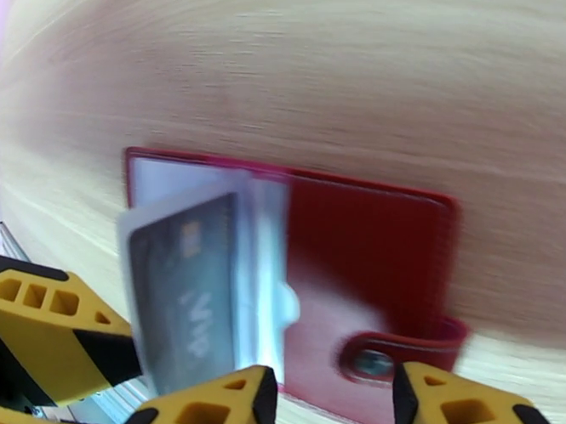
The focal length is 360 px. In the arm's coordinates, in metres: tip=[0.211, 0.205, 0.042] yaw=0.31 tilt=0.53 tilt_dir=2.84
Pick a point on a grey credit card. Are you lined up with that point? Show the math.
Grey credit card: pixel (181, 291)
Spot straight below the gripper: (364, 349)
Error right in the picture ~ -0.049 m
Error up in the picture ~ 0.020 m
Picture right, in the arm's axes = (cos(yaw), sin(yaw)) = (cos(0.31), sin(0.31)) = (0.952, 0.305)
Picture up, in the arm's axes = (-sin(yaw), cos(yaw)) = (-0.305, 0.952)
Move = error right * picture right + error up * picture up = -0.049 * (0.952, 0.305) + 0.020 * (-0.305, 0.952) = (-0.053, 0.004) m
New position = tip + move = (0.211, 0.205) + (-0.053, 0.004) = (0.158, 0.209) m
Distance to move = sqrt((-0.053)**2 + 0.004**2) = 0.053 m
Lined up (within 0.02 m)? 0.053 >= 0.02, so no
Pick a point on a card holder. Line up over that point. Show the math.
Card holder: pixel (368, 233)
Spot straight below the gripper: (364, 349)
Error right in the picture ~ -0.005 m
Error up in the picture ~ 0.034 m
Picture right, in the arm's axes = (cos(yaw), sin(yaw)) = (cos(0.31), sin(0.31)) = (0.952, 0.305)
Picture up, in the arm's axes = (-sin(yaw), cos(yaw)) = (-0.305, 0.952)
Move = error right * picture right + error up * picture up = -0.005 * (0.952, 0.305) + 0.034 * (-0.305, 0.952) = (-0.015, 0.031) m
New position = tip + move = (0.211, 0.205) + (-0.015, 0.031) = (0.196, 0.236) m
Distance to move = sqrt((-0.015)**2 + 0.031**2) = 0.034 m
Lined up before moving (within 0.02 m)? 0.034 >= 0.02, so no
